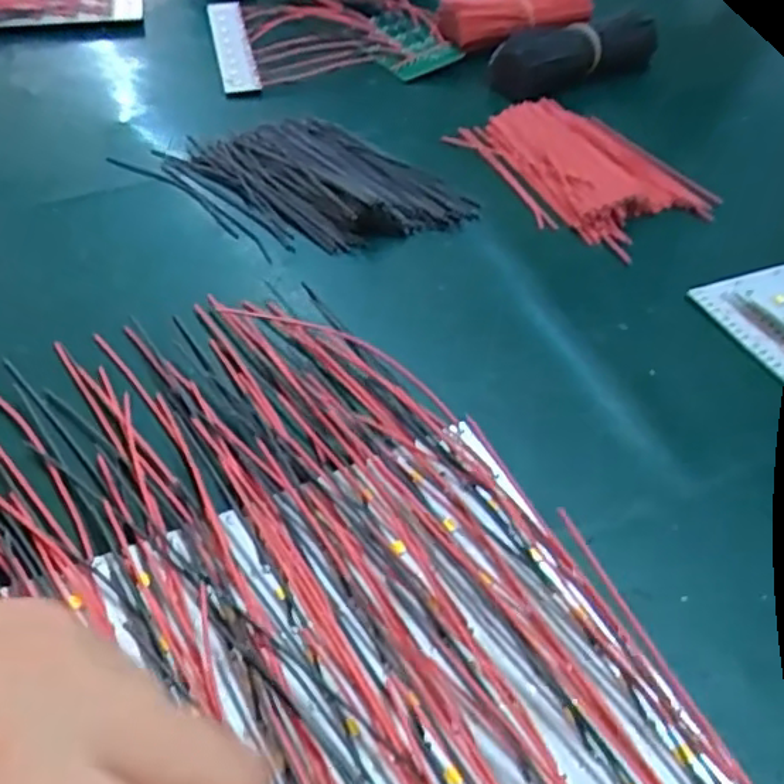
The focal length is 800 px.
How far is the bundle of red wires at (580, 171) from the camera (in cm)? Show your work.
Endpoints: (443, 137), (719, 202)
Actual size ~ 15.4 cm
Size in the image = sqrt((719 - 443)**2 + (202 - 137)**2) = 284 px
Depth = focal length * actual size / size in the image = 800 * 15.4 / 284 = 43.4 cm
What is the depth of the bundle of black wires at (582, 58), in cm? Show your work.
Endpoints: (487, 72), (657, 42)
Actual size ~ 11.2 cm
Size in the image = sqrt((657 - 487)**2 + (72 - 42)**2) = 173 px
Depth = focal length * actual size / size in the image = 800 * 11.2 / 173 = 51.8 cm
